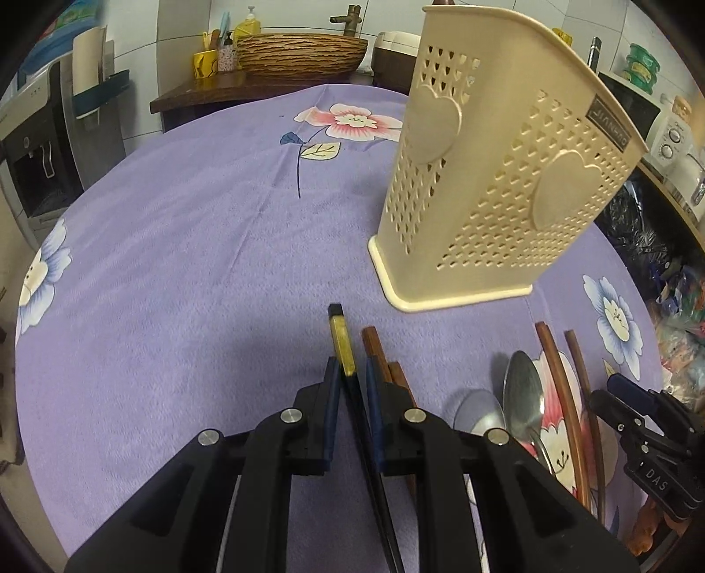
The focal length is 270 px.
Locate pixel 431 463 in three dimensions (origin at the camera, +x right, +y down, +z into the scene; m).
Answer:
(0.020, 0.043, 0.058)

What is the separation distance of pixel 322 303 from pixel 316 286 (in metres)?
0.01

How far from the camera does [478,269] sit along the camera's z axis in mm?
143

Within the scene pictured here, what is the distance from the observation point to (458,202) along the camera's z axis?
3.76 inches

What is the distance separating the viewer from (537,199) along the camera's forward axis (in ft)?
0.31

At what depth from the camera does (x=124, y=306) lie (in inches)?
4.80

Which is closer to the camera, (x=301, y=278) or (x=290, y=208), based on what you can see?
(x=301, y=278)

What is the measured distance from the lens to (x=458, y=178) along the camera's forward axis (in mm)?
88

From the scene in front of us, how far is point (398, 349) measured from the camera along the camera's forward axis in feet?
0.47

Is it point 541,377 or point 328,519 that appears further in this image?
point 541,377

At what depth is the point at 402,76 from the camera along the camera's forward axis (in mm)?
492

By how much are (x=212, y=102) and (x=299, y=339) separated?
695 millimetres

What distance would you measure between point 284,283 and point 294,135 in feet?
0.70

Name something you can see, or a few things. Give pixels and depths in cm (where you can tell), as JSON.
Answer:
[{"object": "water dispenser", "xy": [35, 146]}, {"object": "cream heart-patterned utensil holder", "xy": [484, 176], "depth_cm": 8.3}, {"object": "wicker basket", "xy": [298, 53]}]

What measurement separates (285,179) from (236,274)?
0.353 feet

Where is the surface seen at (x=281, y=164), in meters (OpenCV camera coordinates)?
(-0.067, -0.123, 0.226)

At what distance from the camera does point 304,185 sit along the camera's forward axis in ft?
0.69

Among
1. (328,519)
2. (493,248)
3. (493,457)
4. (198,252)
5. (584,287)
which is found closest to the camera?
(493,457)
